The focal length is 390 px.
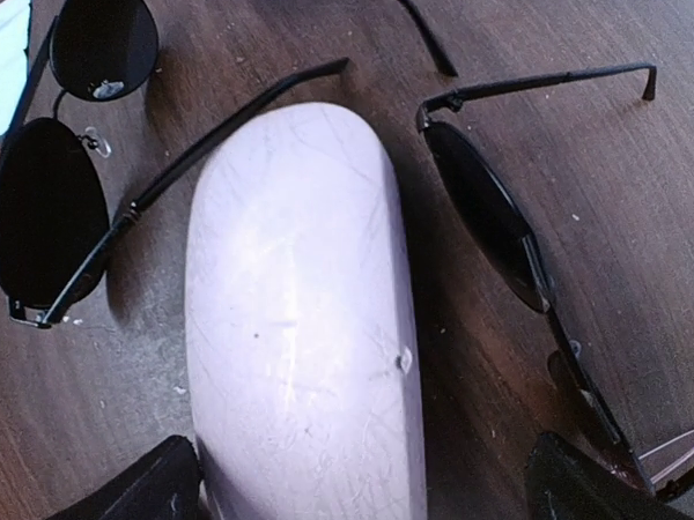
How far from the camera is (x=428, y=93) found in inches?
5.70

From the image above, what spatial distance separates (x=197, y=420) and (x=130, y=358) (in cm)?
5.0

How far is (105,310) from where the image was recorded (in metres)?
0.129

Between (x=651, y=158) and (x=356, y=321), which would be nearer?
(x=356, y=321)

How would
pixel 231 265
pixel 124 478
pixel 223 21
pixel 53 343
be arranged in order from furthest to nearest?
pixel 223 21, pixel 53 343, pixel 231 265, pixel 124 478

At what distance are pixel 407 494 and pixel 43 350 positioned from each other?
14.7cm

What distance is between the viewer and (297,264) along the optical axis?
0.097 m

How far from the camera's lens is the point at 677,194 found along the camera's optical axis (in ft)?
0.458

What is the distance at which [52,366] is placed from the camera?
0.408ft

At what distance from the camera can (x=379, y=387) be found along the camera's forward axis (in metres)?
0.090

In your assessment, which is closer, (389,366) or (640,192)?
(389,366)

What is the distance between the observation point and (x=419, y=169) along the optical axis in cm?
13.9

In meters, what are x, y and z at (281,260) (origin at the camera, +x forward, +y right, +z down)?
(0.097, -0.016, 0.000)

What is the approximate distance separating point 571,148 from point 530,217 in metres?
0.041

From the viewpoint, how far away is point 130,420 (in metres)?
0.122

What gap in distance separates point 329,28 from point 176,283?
12.3 cm

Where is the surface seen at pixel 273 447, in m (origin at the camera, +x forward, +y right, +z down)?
(0.087, -0.018, 0.046)

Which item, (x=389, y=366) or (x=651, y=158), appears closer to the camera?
(x=389, y=366)

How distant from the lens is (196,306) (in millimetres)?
100

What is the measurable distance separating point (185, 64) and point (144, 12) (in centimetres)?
3.1

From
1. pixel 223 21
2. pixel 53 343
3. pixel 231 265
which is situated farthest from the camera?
pixel 223 21

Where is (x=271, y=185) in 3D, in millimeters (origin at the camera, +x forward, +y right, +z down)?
(103, -20, -20)

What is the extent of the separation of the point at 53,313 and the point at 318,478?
89mm
